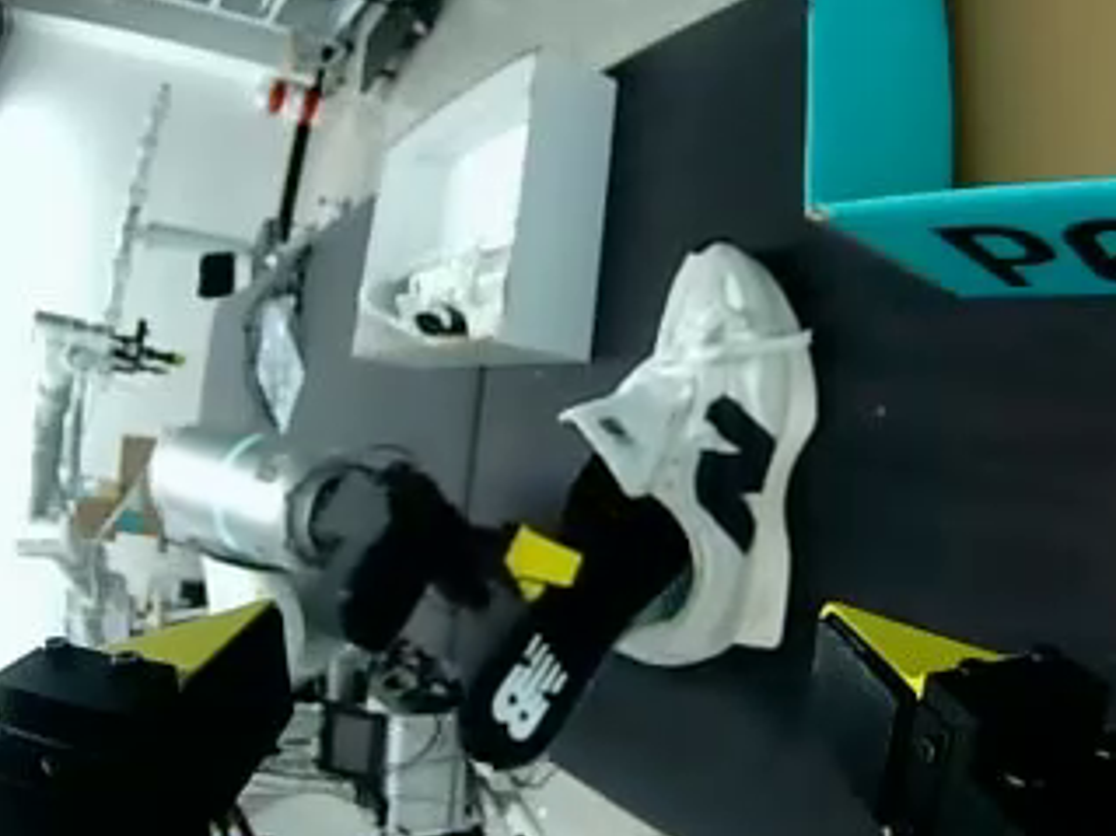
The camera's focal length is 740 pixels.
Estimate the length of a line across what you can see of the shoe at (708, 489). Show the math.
True size: about 24.7 cm
Endpoints: (668, 294), (741, 643)
Size in pixels = sqrt((741 - 668)^2 + (643 - 294)^2) = 357 px
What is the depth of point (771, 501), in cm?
46.5
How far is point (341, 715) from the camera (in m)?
1.899
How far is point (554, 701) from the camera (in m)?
0.378
